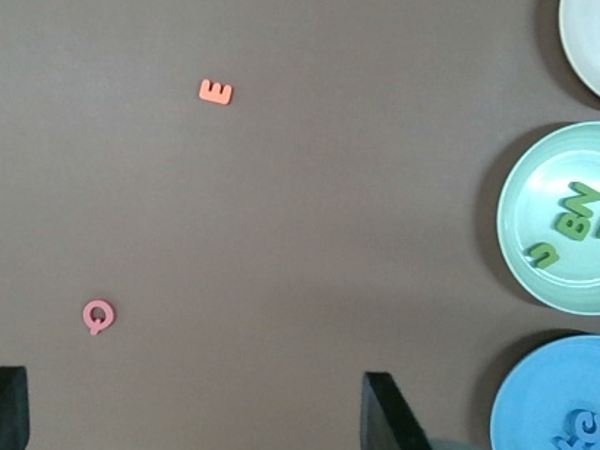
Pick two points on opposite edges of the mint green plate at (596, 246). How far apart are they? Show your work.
True size ≈ 19.8 cm
Opposite edges: (596, 122), (596, 314)
Size in pixels = 314 - 122 = 192 px
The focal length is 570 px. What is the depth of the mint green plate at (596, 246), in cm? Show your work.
Depth = focal length × true size / size in pixels = 570 × 19.8 / 192 = 58.8 cm
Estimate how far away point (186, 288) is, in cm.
61.2
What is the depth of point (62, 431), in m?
0.62
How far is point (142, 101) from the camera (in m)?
0.60
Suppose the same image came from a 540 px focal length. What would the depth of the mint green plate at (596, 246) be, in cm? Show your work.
Depth = focal length × true size / size in pixels = 540 × 19.8 / 192 = 55.7 cm
